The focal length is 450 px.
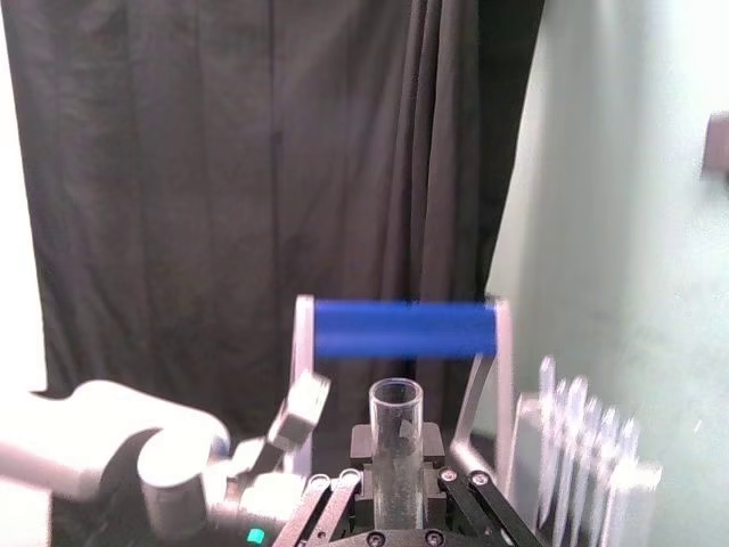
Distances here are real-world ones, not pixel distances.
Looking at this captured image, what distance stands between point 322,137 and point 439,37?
377mm

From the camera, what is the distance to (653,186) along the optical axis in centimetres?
82.4

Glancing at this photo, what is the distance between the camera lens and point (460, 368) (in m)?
0.97

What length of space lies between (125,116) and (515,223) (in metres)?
1.12

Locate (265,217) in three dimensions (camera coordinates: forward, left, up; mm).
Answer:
(1207, 277, 171)

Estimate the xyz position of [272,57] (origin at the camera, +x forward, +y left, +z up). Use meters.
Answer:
(1.147, 0.247, 0.574)

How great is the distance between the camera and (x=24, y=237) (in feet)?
4.13

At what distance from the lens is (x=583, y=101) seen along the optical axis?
103.1 cm

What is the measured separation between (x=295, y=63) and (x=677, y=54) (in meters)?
0.83

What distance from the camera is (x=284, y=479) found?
40.8cm

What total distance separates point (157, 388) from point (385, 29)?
1169mm

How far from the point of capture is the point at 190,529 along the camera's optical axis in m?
0.40

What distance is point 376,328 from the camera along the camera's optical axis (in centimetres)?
58.7

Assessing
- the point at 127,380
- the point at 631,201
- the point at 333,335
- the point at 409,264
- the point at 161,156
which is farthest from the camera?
the point at 127,380

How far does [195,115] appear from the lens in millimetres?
1172

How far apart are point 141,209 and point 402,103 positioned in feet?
2.47

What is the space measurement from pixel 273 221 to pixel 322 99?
0.34 meters

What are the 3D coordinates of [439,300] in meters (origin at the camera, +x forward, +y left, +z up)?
(0.956, -0.149, -0.042)

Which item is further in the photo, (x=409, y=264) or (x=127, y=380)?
(x=127, y=380)

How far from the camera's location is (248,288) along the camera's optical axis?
123.7 centimetres

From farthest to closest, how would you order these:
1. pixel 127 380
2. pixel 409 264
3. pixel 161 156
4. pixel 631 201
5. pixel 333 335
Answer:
pixel 127 380
pixel 161 156
pixel 409 264
pixel 631 201
pixel 333 335

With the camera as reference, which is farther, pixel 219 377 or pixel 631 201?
pixel 219 377
